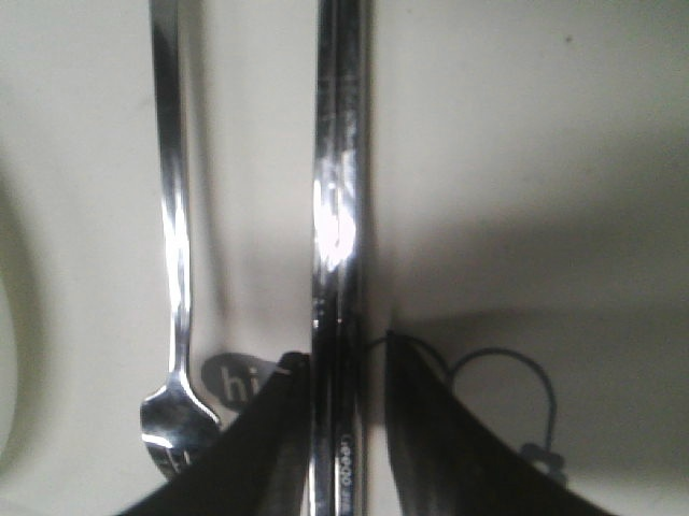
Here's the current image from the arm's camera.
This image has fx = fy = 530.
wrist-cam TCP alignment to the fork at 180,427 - 4.3 cm to the left; 1.8 cm down
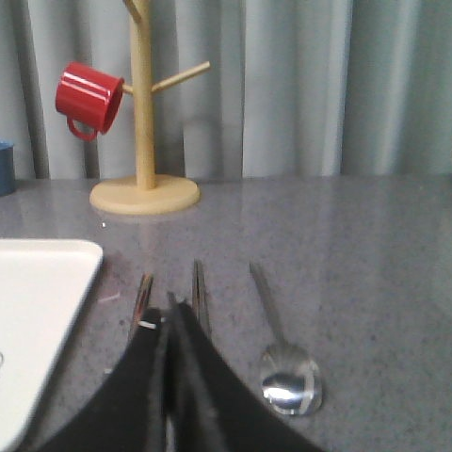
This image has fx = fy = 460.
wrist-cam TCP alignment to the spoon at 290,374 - 7.6 cm to the right; 12.1 cm down
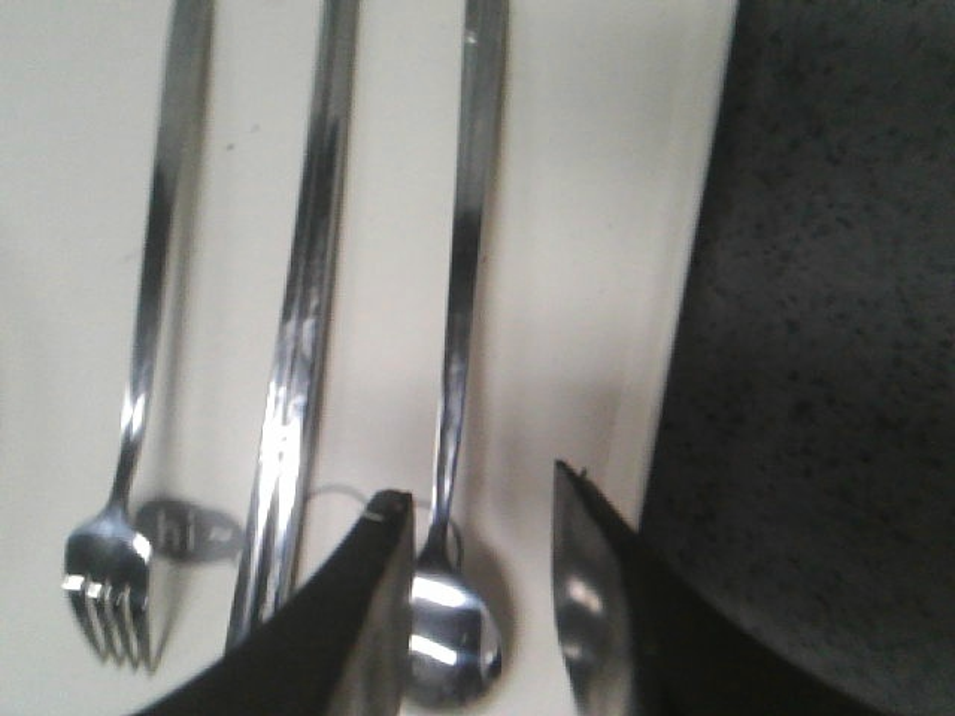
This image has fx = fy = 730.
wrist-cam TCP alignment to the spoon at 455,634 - 0.7 cm to the left; 5.7 cm down
